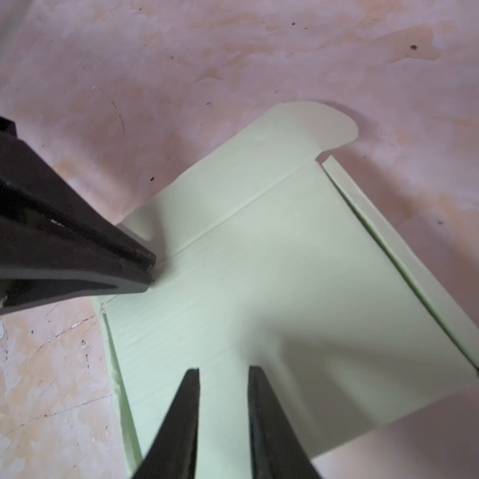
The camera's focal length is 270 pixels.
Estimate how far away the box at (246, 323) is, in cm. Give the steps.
Physical size: about 15.4 cm
Opposite edges: (117, 404), (396, 231)
Size in pixels = sqrt((396 - 117)^2 + (404 - 231)^2) = 328 px
Distance from the camera = focal length * physical size / size in pixels = 270 * 15.4 / 328 = 12.7 cm
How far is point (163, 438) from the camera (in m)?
0.064
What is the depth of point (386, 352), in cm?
10.3
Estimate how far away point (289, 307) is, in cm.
12.0
